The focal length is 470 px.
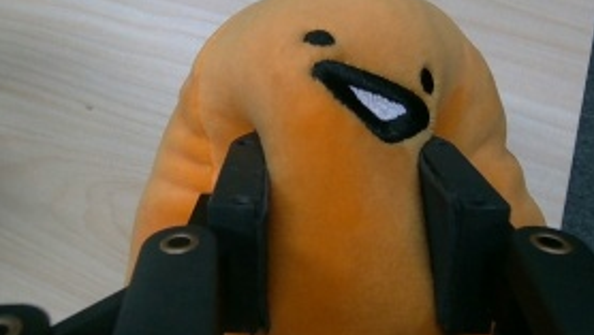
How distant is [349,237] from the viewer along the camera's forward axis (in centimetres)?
8.0

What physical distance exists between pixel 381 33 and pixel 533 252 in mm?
45

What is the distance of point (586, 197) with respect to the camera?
872 mm

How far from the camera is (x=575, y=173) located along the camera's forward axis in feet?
2.901

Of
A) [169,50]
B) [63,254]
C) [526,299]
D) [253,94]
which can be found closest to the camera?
[526,299]

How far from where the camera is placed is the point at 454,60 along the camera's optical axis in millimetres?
98

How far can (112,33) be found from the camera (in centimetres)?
27.1

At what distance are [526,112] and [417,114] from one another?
184mm

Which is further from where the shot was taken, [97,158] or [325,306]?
[97,158]

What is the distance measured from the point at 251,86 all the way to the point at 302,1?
0.064 feet

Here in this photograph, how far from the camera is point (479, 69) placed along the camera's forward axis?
11.2cm

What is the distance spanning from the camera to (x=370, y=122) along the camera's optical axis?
8.1cm

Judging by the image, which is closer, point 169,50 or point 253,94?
point 253,94

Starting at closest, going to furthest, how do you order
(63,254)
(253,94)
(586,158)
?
(253,94)
(63,254)
(586,158)

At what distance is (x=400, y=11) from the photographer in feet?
0.286

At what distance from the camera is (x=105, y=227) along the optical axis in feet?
0.775

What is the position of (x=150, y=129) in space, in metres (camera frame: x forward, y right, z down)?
(0.251, -0.079, -0.021)

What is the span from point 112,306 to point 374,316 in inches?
1.65

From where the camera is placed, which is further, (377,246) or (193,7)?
(193,7)

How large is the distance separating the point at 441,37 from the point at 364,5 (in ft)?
0.061

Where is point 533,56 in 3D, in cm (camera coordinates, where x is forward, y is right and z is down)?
(24.8, 12.9, -6.1)

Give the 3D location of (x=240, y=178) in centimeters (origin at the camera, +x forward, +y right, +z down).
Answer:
(8.0, -1.0, 0.2)

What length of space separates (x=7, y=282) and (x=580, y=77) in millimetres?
311
